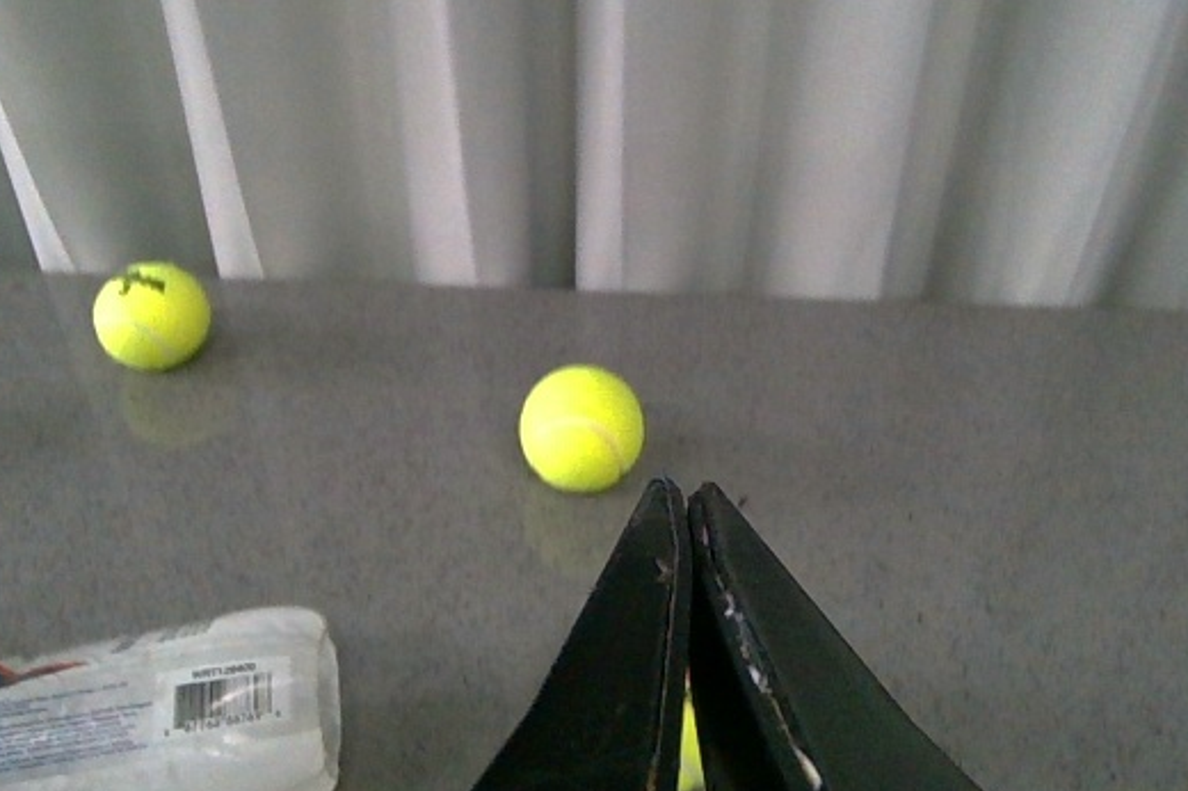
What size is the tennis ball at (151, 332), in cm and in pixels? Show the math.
Actual size ≈ 6.8 cm
Edges: (151, 264), (151, 369)
Apparent size = 369 - 264 = 105 px
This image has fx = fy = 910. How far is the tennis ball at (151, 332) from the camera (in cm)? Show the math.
Distance = focal length * actual size / apparent size = 910 * 6.8 / 105 = 58.9 cm
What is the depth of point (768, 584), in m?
0.081
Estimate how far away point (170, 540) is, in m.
0.475
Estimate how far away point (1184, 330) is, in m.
0.671
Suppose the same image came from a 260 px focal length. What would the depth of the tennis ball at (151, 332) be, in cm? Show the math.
Distance = focal length * actual size / apparent size = 260 * 6.8 / 105 = 16.8 cm
